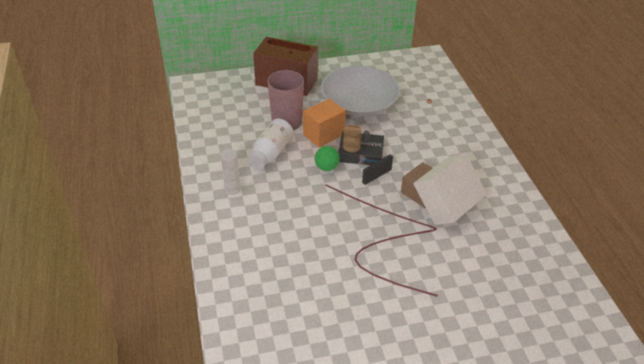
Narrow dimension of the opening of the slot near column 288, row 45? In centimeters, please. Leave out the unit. 2
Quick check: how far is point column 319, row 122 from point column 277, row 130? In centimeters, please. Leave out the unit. 7
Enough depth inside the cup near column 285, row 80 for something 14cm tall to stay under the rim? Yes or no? no
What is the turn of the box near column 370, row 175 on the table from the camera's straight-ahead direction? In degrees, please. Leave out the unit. 50
